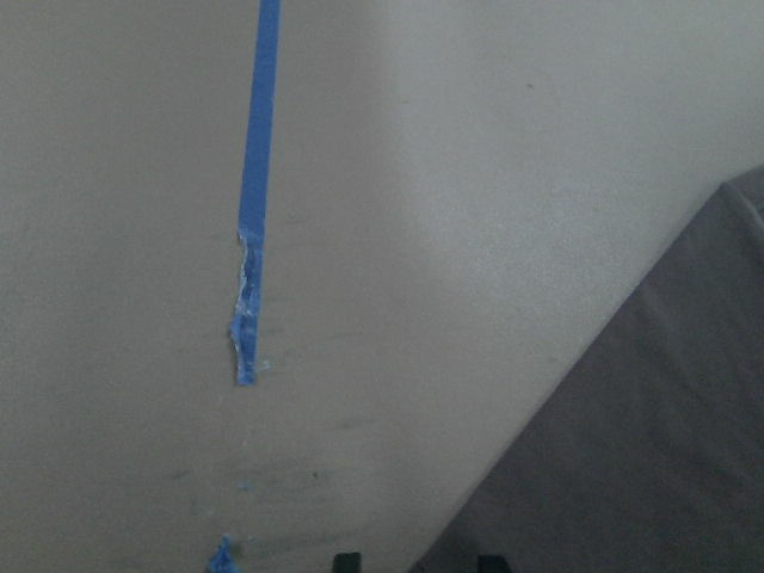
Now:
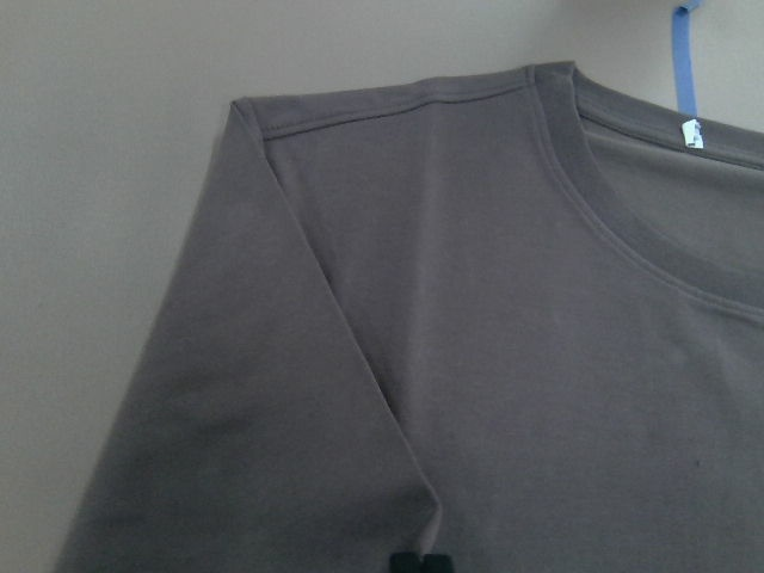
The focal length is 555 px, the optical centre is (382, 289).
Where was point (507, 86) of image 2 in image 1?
out of view
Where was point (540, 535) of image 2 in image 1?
out of view
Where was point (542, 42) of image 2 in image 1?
out of view
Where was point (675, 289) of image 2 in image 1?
out of view
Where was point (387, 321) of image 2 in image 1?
out of view
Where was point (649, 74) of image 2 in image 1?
out of view
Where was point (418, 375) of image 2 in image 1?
out of view
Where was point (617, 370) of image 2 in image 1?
out of view
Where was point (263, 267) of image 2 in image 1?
out of view
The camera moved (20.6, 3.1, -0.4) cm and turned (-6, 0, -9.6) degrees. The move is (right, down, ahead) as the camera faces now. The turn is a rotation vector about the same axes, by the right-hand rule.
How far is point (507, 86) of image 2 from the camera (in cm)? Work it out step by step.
Same point in image 1: out of view, so can't triangulate
Estimated depth ≈ 26.1 cm
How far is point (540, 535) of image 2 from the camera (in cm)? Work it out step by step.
Same point in image 1: out of view, so can't triangulate
Estimated depth ≈ 18.8 cm
